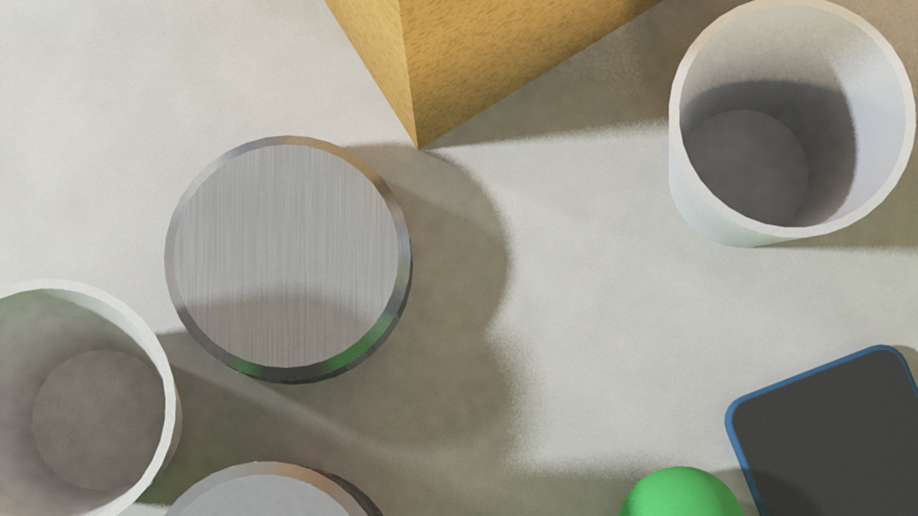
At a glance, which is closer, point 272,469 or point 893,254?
point 272,469

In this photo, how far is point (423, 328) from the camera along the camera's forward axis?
698 mm

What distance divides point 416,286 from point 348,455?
65 millimetres

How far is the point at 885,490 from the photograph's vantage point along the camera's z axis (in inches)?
26.87

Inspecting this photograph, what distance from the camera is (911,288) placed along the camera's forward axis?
70.0 cm

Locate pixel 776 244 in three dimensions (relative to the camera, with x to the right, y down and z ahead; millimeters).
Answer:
(114, -5, 702)

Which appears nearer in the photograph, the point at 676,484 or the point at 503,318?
the point at 676,484

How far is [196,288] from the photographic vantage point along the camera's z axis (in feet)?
2.182

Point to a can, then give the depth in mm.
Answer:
(289, 259), 666 mm

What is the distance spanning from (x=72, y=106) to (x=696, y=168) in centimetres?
22.7

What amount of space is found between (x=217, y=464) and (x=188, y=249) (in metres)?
0.081

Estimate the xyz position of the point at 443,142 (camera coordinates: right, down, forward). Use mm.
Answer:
(-6, -42, 707)

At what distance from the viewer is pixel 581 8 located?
0.640 m

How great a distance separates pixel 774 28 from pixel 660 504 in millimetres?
162

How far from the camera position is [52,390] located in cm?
69.2

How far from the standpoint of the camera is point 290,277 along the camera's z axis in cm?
66.6

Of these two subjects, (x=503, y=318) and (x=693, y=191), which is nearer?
(x=693, y=191)

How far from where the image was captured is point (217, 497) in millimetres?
582
